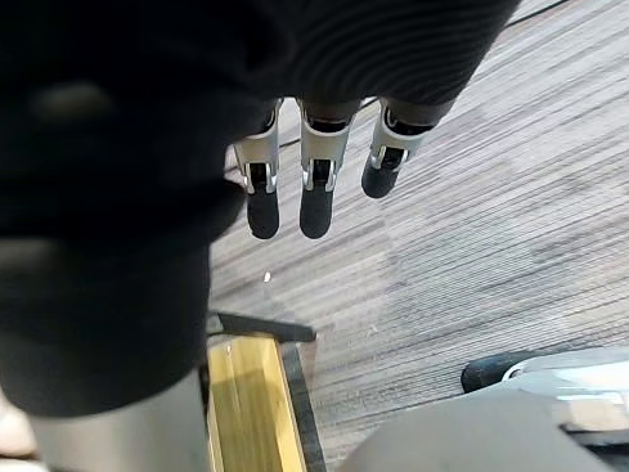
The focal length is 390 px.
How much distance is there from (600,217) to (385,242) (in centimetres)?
27.7

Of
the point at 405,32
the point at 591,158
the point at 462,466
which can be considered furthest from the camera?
the point at 591,158

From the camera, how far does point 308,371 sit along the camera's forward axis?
0.634 m

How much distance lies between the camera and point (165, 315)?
0.054 meters

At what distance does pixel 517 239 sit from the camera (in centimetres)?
54.5

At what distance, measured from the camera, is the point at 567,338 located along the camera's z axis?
19.39 inches

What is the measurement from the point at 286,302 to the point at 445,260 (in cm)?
27.8

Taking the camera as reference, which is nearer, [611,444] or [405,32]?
[405,32]

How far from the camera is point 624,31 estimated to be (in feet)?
1.796

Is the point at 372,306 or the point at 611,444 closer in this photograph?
the point at 611,444

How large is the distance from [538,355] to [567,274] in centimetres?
11.0

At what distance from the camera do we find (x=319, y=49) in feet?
0.205

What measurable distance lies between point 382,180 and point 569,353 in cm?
45.7

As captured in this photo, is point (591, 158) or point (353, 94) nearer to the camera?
point (353, 94)

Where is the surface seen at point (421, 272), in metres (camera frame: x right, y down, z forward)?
(0.160, 0.055, 0.592)

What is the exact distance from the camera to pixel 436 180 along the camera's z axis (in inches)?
24.24

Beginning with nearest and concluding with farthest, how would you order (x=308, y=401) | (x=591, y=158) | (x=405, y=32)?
1. (x=405, y=32)
2. (x=591, y=158)
3. (x=308, y=401)

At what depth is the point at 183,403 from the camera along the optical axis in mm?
61

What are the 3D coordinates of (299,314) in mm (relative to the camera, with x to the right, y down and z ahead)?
(-27, 137, 665)

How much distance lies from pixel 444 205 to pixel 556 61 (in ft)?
0.840

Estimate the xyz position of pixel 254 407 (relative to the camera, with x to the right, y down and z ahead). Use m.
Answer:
(-0.088, 0.250, 0.555)

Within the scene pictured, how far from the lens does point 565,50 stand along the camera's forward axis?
57.7 centimetres

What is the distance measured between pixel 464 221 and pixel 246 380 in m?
0.400
